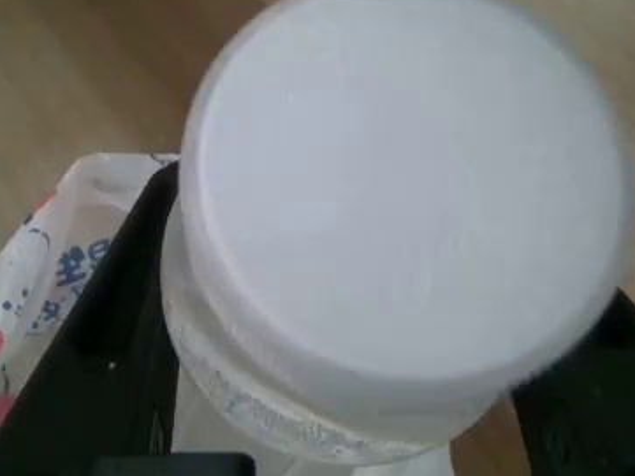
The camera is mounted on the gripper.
Find the distance between the spot at pixel 131,13 and the camera. I need it in mm. 539 mm
How far off is the spot at pixel 60,160 from the spot at pixel 90,204 (mm)? 124 mm
Compare the depth of the spot at pixel 124,401 and the spot at pixel 90,204. Which is farther? The spot at pixel 90,204
Quick one: depth of the spot at pixel 65,376 (mm)? 80 mm
what is distance between the spot at pixel 162,86 and the spot at pixel 510,457
I need it in mm. 406 mm
Is the spot at pixel 510,457 more than 940 mm from where the picture was taken? No
Report the depth value at the spot at pixel 60,160. I need it in mm. 447 mm
need distance the spot at pixel 65,376 to the spot at pixel 124,401
I need it in mm. 10 mm
